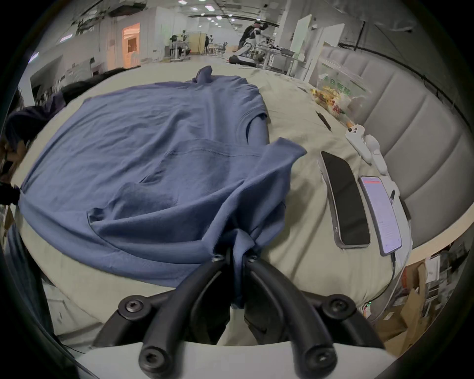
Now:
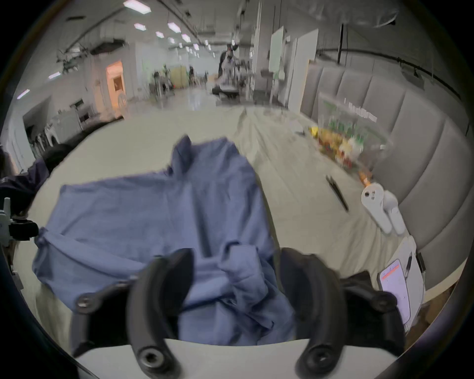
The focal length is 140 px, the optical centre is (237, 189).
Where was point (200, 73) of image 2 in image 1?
[219, 43]
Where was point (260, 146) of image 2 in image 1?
[266, 85]
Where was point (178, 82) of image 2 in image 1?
[195, 48]
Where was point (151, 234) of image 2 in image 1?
[175, 102]
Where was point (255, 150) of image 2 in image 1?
[261, 85]
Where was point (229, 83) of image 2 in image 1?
[247, 55]
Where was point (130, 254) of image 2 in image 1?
[153, 110]
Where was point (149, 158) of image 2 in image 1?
[175, 78]
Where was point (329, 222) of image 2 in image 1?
[312, 126]
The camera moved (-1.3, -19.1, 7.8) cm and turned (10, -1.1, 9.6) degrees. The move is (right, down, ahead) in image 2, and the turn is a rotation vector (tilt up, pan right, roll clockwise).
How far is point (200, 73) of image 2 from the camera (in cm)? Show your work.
In image 1: (219, 43)
Lens distortion: too large to triangulate
Estimated depth: about 466.0 cm
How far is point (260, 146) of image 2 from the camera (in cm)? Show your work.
In image 1: (266, 85)
Lens distortion: too large to triangulate
Estimated depth: about 39.6 cm
